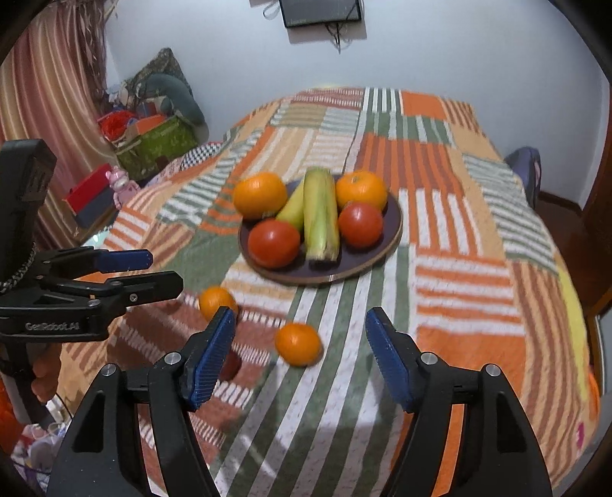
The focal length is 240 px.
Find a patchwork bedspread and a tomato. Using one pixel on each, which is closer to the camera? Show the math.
Patchwork bedspread: pixel (474, 280), depth ~ 18.3 cm
Tomato: pixel (360, 220), depth ~ 21.2 cm
Depths: 18.3 < 21.2
Answer: patchwork bedspread
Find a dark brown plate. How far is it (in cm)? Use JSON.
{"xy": [302, 271], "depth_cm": 22.6}
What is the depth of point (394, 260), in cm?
21.9
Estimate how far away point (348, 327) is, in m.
0.179
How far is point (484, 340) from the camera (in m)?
0.137
